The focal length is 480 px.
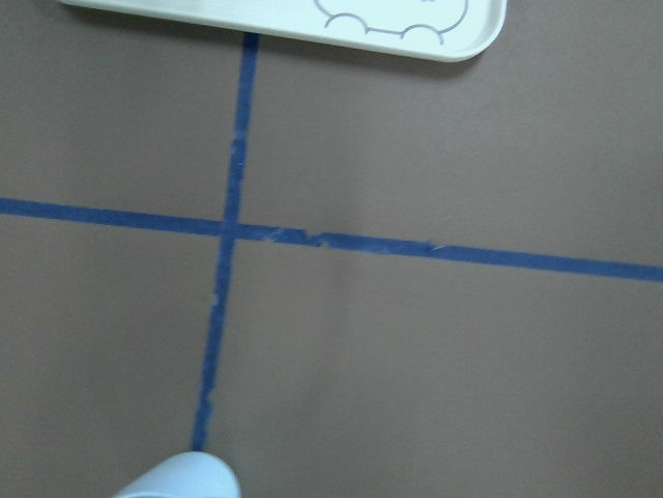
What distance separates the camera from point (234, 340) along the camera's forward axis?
0.30 metres

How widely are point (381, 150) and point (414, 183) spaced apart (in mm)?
30

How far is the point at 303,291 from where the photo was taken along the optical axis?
30.2 cm

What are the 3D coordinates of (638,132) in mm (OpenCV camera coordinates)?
(204, -77, 318)

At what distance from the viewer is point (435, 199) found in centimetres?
31.0

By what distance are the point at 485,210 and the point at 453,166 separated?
35mm

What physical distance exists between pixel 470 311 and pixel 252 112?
19.0 centimetres

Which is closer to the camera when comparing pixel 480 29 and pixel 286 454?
pixel 286 454

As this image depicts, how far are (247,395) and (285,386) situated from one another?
2.4cm

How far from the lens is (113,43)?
30.8 centimetres

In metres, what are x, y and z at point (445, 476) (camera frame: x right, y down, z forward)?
(0.070, 0.142, 0.298)

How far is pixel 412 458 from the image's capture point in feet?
0.98

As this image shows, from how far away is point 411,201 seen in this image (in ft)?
1.01

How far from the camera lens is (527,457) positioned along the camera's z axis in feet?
0.99

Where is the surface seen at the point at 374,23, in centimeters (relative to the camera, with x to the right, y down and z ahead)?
(2.7, -14.7, 31.4)

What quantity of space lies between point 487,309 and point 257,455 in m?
0.17

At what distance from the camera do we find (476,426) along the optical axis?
30.1 cm

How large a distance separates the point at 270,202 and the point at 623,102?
244 millimetres

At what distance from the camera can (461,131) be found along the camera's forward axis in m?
0.31
